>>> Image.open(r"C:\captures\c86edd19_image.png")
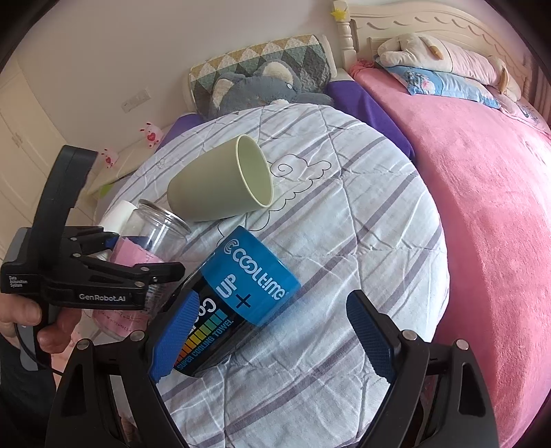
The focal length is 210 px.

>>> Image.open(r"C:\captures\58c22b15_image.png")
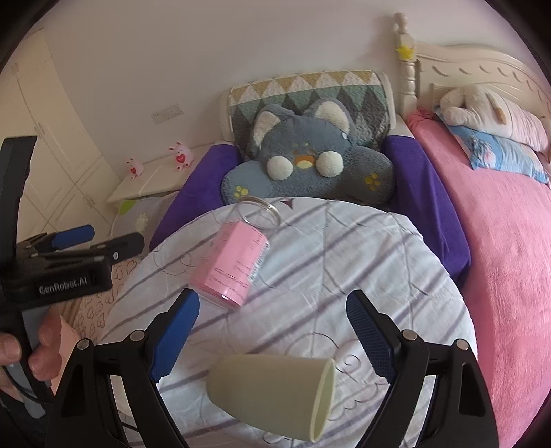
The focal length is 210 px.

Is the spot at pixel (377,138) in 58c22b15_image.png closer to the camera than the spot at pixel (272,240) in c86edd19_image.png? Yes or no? no
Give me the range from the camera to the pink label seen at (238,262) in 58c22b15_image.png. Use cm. 23
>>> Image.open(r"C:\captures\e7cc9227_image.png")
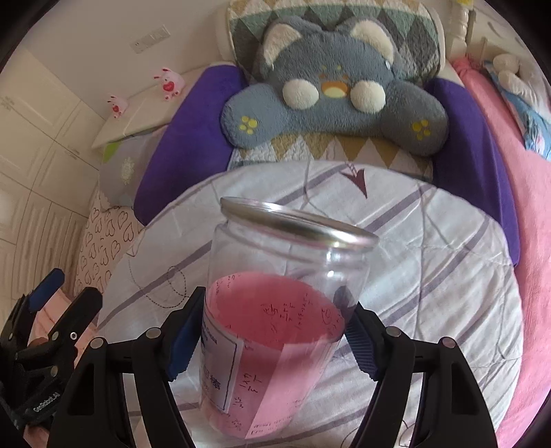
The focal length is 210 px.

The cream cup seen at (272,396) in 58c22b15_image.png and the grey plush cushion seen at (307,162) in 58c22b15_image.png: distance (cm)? 70
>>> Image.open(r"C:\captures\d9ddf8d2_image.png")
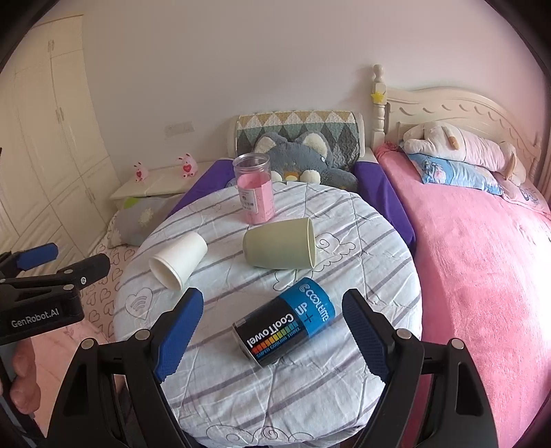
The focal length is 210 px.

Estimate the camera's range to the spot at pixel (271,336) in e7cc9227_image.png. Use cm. 6
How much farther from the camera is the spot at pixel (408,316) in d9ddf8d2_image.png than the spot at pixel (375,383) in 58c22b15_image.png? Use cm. 9
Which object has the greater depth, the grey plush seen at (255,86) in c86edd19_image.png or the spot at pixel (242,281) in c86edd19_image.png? grey plush seen at (255,86) in c86edd19_image.png
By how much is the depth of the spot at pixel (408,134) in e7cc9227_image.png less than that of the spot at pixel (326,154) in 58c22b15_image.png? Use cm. 25
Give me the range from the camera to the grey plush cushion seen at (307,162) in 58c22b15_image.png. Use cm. 71
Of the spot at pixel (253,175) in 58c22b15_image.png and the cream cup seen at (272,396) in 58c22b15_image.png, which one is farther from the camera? spot at pixel (253,175) in 58c22b15_image.png
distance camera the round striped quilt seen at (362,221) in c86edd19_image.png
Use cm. 19
